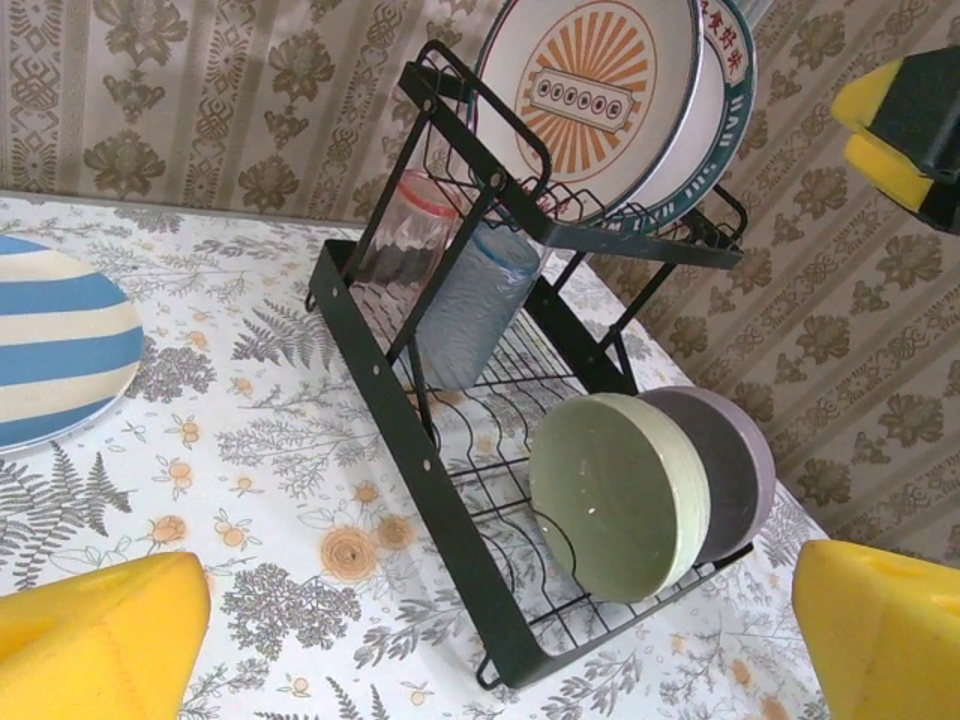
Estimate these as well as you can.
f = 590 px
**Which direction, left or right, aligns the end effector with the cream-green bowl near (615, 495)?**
Right.

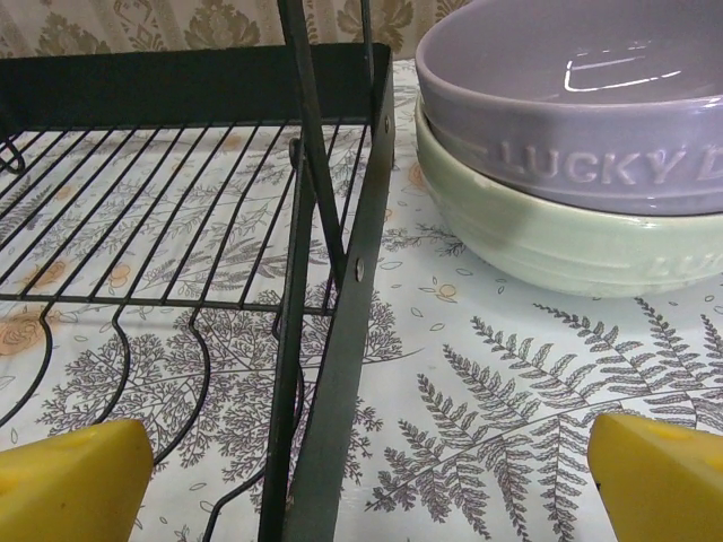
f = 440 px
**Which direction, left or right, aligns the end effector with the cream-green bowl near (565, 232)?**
Right.

